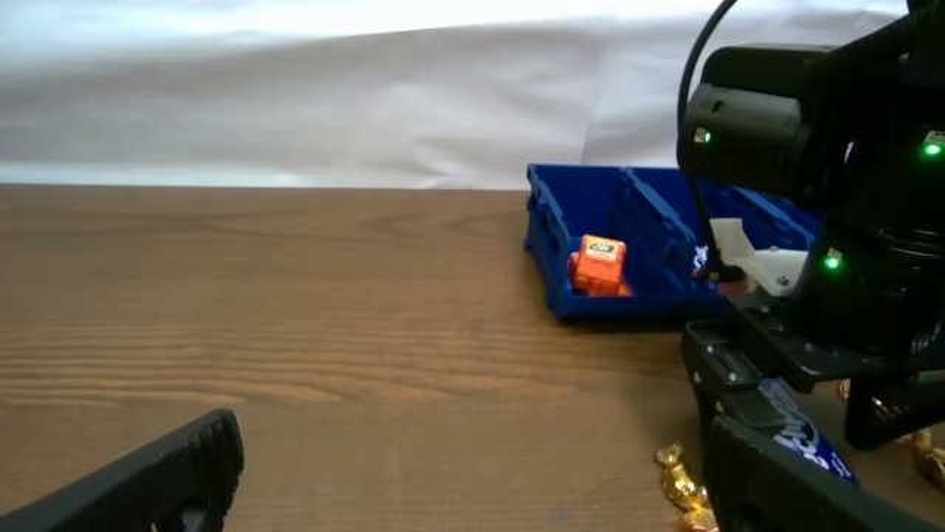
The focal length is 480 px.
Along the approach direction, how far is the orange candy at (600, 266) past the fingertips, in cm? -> Around 28.4 cm forward.
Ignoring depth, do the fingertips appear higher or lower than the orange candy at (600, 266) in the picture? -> In the picture, the fingertips appear lower than the orange candy at (600, 266).
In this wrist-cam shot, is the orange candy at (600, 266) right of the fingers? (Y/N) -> Y
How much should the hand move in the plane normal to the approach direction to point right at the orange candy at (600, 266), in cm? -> You'd move 9.4 cm right and 9.9 cm down.
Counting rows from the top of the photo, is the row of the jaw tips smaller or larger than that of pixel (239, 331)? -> The row number is larger for the jaw tips.
